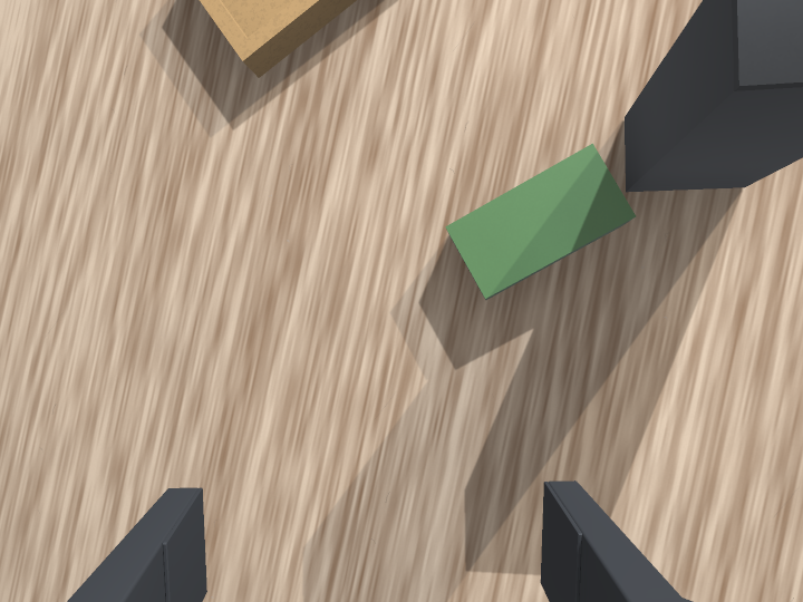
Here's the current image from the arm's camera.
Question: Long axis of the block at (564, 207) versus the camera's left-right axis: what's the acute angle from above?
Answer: 29°.

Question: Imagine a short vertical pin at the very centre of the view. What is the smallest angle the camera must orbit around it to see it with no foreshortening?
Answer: 81°.

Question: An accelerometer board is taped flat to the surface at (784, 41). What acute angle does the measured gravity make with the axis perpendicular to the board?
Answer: 0°.

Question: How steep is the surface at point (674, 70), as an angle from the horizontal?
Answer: 90°.

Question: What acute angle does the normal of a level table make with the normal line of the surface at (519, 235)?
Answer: 0°.

